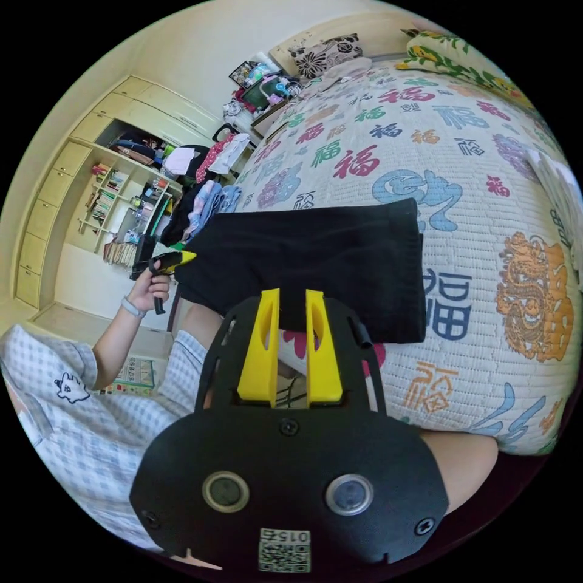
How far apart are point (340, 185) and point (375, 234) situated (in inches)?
6.29

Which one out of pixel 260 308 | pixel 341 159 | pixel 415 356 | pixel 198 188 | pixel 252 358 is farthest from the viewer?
pixel 198 188

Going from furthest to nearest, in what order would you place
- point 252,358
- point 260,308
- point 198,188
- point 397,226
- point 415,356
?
point 198,188 → point 397,226 → point 415,356 → point 260,308 → point 252,358

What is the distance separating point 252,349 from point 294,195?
16.22 inches

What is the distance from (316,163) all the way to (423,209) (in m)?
0.319

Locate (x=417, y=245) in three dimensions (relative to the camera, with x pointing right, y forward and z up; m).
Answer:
(0.163, 0.183, 0.066)

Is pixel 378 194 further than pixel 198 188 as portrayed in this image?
No

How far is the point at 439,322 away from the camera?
0.497 ft

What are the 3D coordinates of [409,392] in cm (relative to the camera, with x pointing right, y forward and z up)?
(13.3, 15.2, -11.0)

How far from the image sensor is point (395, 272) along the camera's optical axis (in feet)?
0.635

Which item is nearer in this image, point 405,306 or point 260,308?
point 260,308

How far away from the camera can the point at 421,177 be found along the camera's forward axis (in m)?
0.191

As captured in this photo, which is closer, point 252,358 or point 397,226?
point 252,358

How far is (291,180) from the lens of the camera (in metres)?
0.417

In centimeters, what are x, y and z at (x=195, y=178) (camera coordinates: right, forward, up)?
(-93.4, 124.3, 112.2)

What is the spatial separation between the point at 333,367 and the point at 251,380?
3.5cm

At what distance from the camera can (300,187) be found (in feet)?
1.241

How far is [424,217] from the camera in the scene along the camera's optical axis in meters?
0.185

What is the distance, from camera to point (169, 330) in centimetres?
255.1

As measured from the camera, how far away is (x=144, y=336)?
1.902 meters

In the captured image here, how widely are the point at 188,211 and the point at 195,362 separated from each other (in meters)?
0.517

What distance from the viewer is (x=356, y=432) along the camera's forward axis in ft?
0.138

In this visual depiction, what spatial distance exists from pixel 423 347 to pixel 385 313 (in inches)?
2.44
